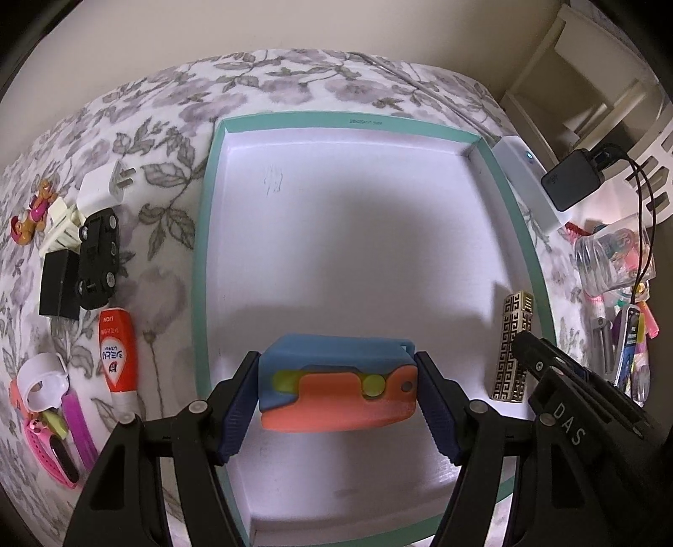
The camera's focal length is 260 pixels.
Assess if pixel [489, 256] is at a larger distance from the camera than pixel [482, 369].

yes

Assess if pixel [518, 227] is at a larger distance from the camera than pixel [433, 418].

yes

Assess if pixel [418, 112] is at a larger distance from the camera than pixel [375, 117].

yes

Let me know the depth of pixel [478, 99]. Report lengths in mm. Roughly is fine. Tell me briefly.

Looks like 264 mm.

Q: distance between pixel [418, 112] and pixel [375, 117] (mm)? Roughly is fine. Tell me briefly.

Approximately 94 mm.

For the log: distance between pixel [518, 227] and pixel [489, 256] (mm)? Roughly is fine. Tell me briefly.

Roughly 37 mm.

